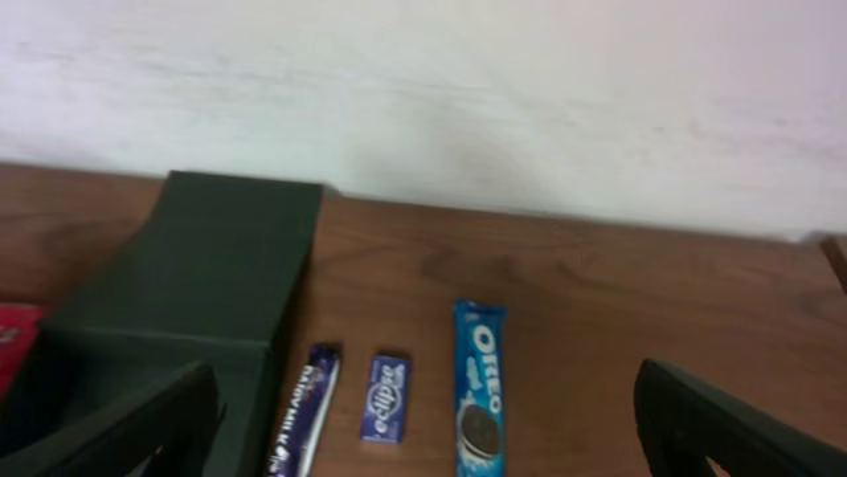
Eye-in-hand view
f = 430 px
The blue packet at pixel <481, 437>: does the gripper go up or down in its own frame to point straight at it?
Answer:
The gripper should go down.
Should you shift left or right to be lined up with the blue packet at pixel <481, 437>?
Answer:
Right.
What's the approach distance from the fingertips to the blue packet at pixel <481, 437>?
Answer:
That'd be 0.207 m.
